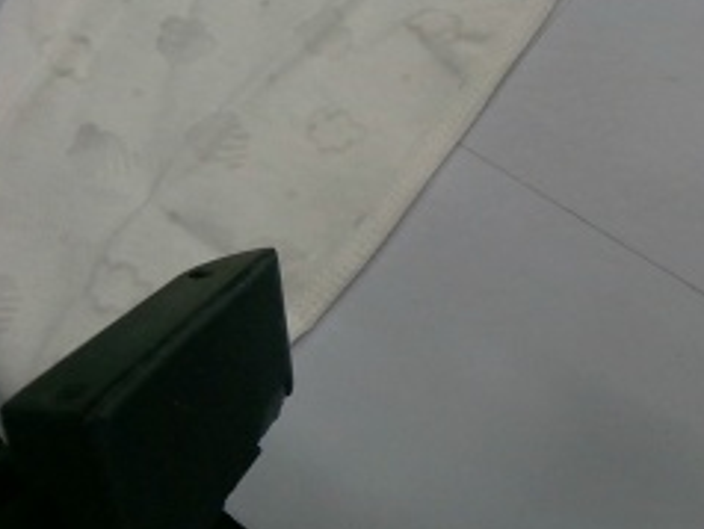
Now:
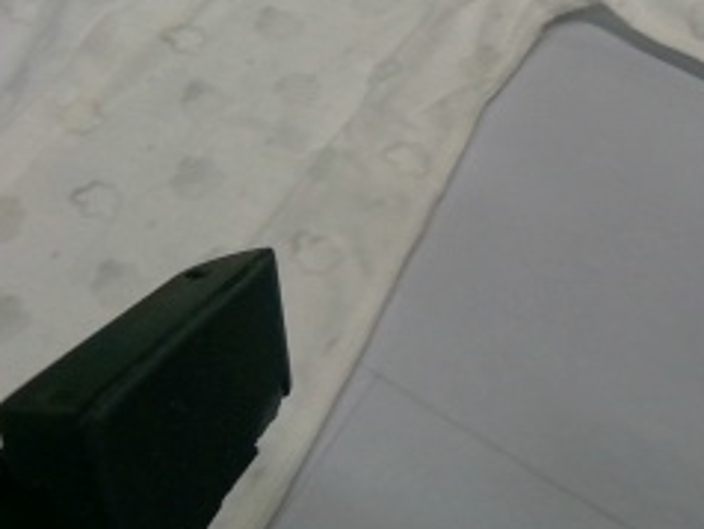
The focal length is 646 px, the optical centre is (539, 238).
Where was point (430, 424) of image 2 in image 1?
out of view
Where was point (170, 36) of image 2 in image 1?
out of view
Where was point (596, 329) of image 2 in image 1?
out of view
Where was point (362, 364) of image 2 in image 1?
out of view
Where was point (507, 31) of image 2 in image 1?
out of view
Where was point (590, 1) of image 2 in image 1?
out of view
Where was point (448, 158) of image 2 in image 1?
out of view
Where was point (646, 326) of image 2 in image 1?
out of view
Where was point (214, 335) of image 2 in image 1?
on the gripper
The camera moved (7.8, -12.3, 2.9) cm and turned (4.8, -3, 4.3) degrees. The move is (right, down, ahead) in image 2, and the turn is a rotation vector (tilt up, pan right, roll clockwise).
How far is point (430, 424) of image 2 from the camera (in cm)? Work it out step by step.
Match in image 1: out of view, so can't triangulate
Depth ≈ 17.9 cm
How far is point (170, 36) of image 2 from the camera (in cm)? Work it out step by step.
Match in image 1: out of view, so can't triangulate
Depth ≈ 24.0 cm
